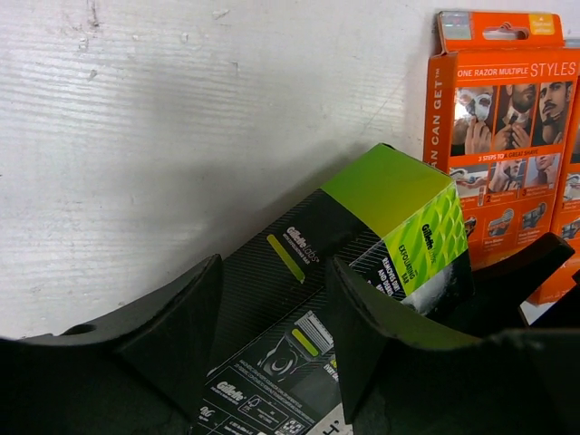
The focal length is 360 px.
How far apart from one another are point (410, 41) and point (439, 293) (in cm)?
14.9

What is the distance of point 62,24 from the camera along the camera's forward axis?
0.16m

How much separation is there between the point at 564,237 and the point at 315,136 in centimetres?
21.8

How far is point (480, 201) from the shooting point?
0.790 ft

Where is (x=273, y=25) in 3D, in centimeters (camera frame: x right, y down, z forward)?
(-0.8, -10.3, 18.6)

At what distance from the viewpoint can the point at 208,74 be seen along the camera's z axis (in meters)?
0.18

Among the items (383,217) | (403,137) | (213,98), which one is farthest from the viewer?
(403,137)

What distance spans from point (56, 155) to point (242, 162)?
9.2cm

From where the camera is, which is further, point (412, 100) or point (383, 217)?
point (412, 100)

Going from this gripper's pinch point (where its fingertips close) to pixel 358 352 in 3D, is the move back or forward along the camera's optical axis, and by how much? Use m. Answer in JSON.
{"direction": "back", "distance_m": 0.062}

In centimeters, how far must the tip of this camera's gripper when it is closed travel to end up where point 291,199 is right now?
7.6

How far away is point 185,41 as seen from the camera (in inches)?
6.91

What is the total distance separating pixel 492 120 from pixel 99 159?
23.0 cm

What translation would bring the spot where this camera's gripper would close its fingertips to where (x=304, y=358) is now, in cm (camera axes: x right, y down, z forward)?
(1.3, 4.8, 2.1)

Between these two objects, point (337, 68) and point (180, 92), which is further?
point (337, 68)

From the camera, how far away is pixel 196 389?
110 millimetres

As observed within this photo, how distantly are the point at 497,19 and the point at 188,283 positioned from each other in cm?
24.5

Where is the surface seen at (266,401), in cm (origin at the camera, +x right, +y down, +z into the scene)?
(-1.0, 8.8, 17.4)

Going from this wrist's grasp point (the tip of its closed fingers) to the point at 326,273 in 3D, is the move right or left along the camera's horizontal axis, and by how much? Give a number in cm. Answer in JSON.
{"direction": "right", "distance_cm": 2.2}

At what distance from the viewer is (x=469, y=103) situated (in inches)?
8.43

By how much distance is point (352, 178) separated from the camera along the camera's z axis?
19.0 centimetres

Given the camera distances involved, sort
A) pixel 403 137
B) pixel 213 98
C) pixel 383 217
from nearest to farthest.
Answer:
pixel 383 217 < pixel 213 98 < pixel 403 137

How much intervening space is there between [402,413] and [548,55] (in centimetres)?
25.2

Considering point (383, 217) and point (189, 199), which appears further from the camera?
point (189, 199)

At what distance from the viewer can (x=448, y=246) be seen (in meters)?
0.18

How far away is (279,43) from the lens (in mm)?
189

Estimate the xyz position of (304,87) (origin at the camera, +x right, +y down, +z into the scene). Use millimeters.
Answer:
(9, -76, 201)
